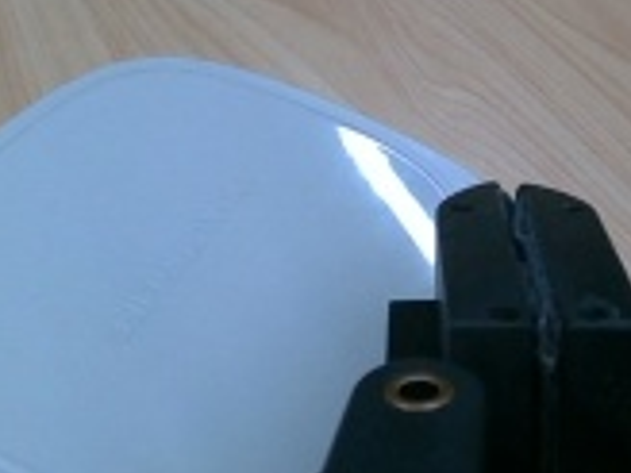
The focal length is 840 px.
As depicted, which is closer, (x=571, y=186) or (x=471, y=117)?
(x=571, y=186)

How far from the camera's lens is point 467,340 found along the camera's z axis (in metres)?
0.079

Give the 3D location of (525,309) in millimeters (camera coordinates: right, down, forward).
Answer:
(21, 7, 80)

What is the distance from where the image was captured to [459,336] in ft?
0.258

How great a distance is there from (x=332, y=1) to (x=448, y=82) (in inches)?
2.54

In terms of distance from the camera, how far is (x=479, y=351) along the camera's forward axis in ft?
0.258

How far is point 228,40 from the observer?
12.84 inches

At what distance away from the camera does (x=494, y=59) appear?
32.1 cm

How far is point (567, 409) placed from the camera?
0.077 meters

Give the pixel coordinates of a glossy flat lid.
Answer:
[144,255]

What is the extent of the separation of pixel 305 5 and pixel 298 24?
0.012 metres

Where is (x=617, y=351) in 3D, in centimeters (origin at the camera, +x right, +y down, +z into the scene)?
(2.8, 1.1, 7.6)

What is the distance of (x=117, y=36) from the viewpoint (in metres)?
0.328

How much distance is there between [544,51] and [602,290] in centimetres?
26.2

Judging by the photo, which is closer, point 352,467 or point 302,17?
point 352,467

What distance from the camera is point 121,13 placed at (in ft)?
1.104

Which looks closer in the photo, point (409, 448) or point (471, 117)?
point (409, 448)
